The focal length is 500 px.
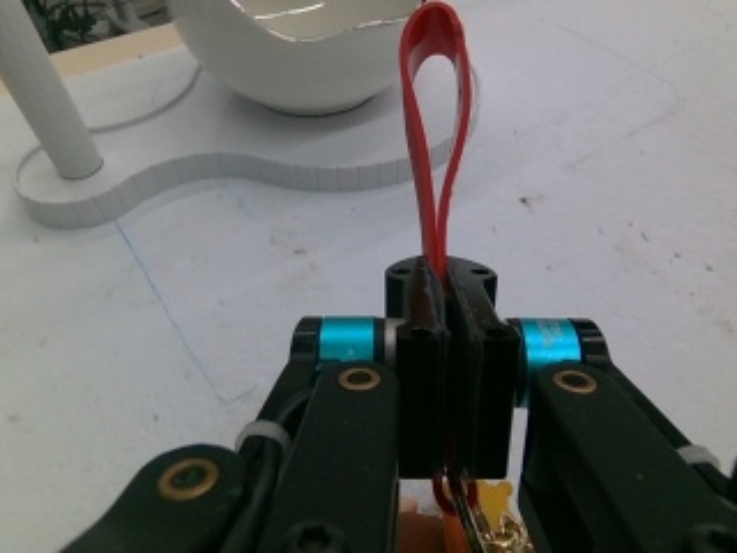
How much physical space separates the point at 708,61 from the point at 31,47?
0.41 m

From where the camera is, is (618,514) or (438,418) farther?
(438,418)

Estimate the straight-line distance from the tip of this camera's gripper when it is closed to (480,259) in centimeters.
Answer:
11.7

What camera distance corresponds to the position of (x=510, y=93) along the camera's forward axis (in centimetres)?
31.4

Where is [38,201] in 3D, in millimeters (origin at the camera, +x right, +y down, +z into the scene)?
(-147, -33, 226)

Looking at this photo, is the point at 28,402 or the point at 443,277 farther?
the point at 28,402

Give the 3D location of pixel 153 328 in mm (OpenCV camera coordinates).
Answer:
(-85, 20, 199)

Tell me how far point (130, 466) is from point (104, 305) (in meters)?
0.07

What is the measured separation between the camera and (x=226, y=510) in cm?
5.3

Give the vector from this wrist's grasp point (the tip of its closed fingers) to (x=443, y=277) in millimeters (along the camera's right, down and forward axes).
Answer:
(2, -6, 0)

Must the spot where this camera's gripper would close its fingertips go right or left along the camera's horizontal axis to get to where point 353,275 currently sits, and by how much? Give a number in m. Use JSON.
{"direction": "left", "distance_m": 0.021}

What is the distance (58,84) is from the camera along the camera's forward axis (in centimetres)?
21.1

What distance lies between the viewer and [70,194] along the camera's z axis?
22.8cm

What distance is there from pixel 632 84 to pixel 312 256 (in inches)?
10.07

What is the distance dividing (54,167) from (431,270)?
217 millimetres

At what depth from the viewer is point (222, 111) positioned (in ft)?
0.90

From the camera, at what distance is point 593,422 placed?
0.06 m

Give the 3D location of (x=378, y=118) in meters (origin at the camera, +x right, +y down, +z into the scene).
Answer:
(0.006, -0.086, 0.270)

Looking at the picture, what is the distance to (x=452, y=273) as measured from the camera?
0.364 feet

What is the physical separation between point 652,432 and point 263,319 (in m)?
0.16

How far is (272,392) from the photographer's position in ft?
0.26

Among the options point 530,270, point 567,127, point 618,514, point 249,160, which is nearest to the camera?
point 618,514

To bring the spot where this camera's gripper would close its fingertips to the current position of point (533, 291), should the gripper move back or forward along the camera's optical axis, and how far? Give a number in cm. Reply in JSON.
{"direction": "forward", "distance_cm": 9.9}

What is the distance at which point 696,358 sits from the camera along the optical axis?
0.19 metres

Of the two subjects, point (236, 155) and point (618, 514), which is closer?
point (618, 514)

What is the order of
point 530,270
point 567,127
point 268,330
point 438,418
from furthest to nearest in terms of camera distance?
point 567,127 > point 530,270 > point 268,330 > point 438,418

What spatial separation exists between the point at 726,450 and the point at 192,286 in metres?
0.21
